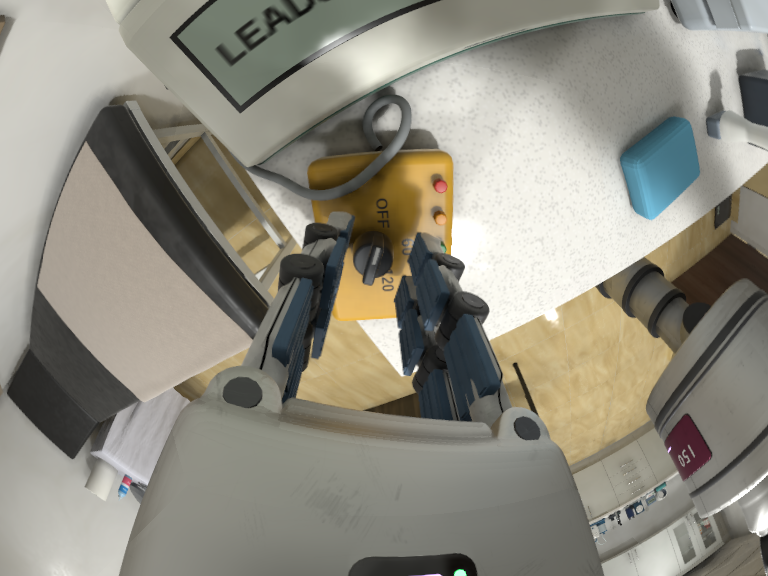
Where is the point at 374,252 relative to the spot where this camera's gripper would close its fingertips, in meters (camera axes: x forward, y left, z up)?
(0.010, 0.001, 0.015)

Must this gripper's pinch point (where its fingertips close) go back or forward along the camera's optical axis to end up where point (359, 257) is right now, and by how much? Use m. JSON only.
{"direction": "forward", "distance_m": 0.019}

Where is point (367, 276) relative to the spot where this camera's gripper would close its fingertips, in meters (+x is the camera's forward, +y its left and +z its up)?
(0.018, 0.005, 0.002)

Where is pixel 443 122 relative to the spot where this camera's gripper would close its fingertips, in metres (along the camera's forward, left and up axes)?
(0.024, -0.045, 0.108)

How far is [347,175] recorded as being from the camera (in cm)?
16.0

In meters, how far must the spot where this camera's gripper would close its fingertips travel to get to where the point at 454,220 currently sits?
0.10

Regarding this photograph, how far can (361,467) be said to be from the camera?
40 mm

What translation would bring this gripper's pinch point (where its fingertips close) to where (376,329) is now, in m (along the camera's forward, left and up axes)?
(0.115, 0.002, -0.043)

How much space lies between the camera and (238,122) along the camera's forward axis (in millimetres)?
126

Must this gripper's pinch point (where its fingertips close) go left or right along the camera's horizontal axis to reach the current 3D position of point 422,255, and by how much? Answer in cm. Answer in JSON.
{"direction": "right", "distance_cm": 2.3}

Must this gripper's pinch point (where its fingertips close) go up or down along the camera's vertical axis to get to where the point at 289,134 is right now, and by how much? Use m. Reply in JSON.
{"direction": "up", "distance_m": 0.081}

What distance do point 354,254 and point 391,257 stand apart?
0.02 meters

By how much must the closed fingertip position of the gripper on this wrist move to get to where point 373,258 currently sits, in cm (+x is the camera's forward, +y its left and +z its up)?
(1.2, 0.1, 1.1)

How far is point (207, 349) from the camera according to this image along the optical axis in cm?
54.7

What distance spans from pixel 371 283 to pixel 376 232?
0.03m

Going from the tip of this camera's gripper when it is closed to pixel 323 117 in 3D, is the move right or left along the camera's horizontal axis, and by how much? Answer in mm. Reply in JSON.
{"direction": "left", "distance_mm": 31}

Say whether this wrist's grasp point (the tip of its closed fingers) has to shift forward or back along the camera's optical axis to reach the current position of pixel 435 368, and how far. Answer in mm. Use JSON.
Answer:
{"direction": "back", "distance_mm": 37}

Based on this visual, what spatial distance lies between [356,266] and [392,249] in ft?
0.08

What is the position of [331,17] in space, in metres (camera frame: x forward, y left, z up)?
(0.093, 0.025, 0.127)

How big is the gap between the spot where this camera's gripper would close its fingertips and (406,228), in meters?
0.05
